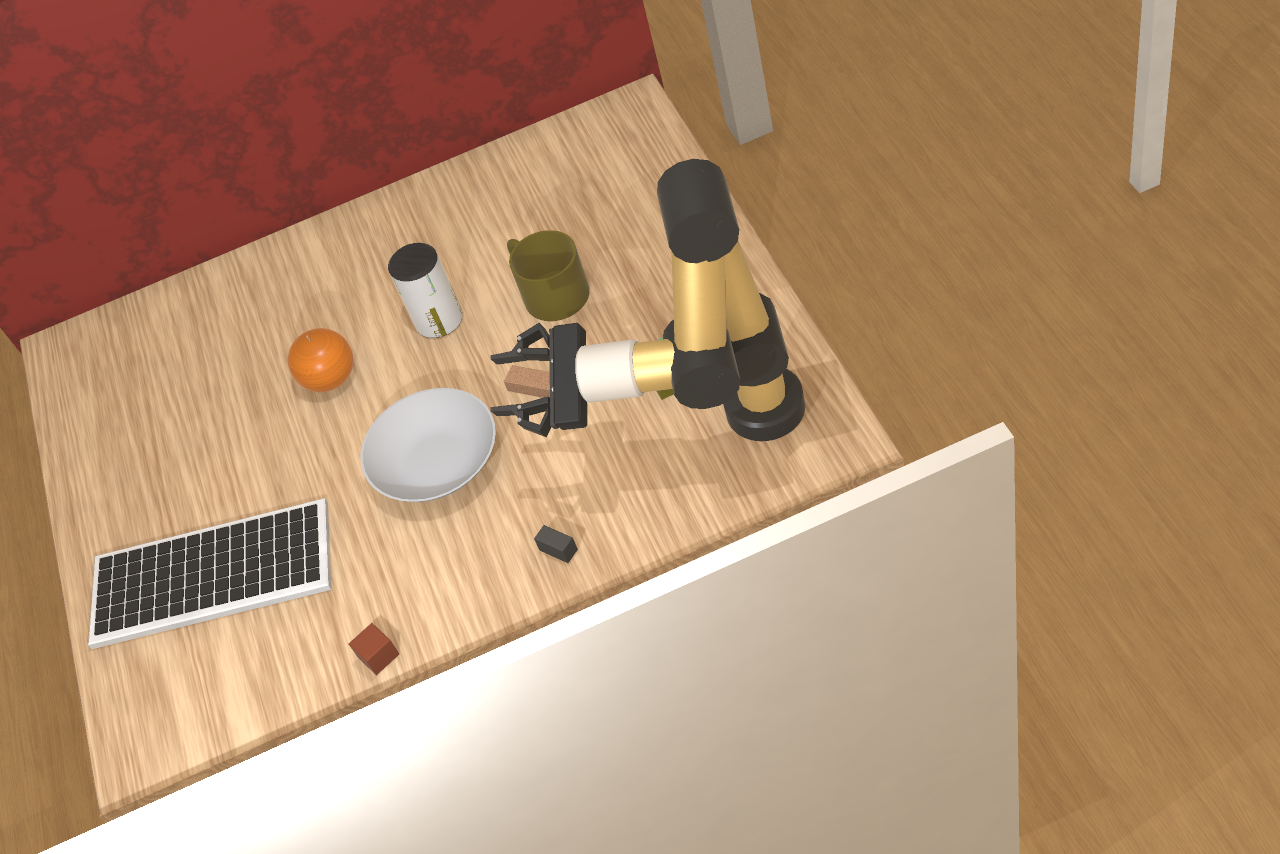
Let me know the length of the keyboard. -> 0.30 metres.
